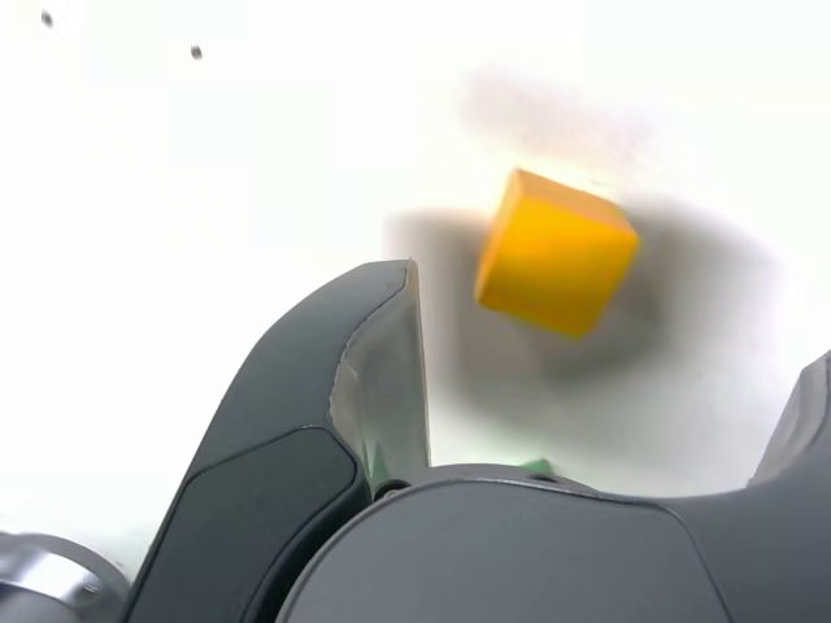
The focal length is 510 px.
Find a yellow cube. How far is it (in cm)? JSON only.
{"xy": [561, 245], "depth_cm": 15.8}
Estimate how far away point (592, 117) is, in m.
0.175
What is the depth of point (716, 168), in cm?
17.7
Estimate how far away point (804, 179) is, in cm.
17.4
